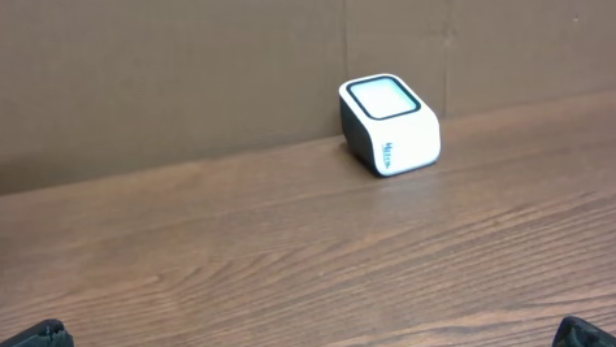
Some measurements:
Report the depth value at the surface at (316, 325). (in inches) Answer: 12.4 inches
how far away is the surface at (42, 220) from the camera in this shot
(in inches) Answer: 20.0 inches
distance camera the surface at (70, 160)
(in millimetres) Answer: 609 millimetres
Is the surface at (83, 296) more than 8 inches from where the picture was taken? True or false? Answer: True
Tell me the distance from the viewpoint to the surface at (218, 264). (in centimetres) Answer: 39.5 centimetres
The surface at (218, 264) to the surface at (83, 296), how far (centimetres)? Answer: 12.4 centimetres
